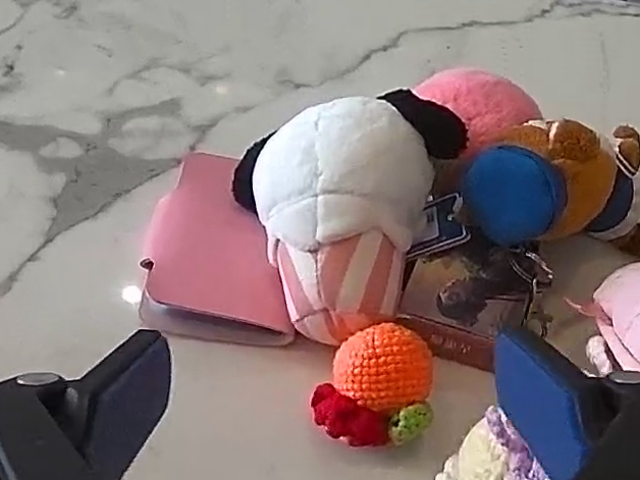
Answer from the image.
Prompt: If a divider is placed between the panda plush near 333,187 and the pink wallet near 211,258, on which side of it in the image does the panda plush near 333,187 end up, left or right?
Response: Right.

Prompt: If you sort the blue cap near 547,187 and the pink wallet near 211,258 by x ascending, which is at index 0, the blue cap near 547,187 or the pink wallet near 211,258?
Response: The pink wallet.

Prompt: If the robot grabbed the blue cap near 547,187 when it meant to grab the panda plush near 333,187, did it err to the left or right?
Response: Right.

